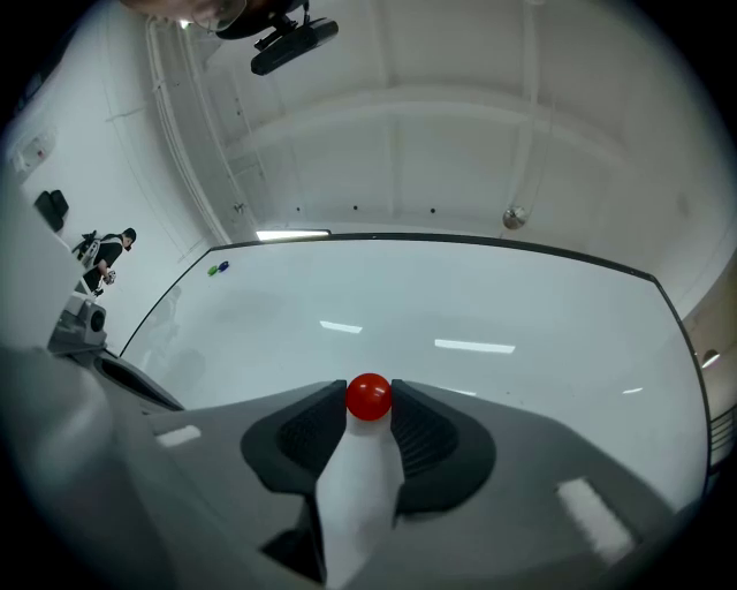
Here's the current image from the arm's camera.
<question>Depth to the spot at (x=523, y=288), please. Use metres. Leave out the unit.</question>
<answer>0.145</answer>
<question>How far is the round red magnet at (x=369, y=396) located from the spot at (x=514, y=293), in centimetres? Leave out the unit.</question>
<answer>16.6</answer>
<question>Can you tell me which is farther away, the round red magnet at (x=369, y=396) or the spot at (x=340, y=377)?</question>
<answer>spot at (x=340, y=377)</answer>
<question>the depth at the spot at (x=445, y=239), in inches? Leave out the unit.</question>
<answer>9.0</answer>
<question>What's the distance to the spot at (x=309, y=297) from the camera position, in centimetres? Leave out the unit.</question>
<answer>19.8</answer>
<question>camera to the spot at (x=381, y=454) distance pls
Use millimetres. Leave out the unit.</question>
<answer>85</answer>
